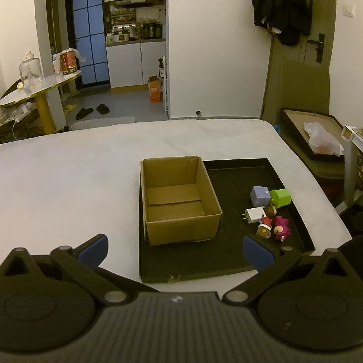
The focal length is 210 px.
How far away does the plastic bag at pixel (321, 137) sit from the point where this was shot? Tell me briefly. 73.4 cm from the camera.
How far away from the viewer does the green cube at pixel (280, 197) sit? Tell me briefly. About 49.5 cm.
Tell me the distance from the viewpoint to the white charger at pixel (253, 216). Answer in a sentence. The white charger at pixel (253, 216) sits about 48.7 cm away.
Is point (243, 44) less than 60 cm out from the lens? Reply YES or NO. NO
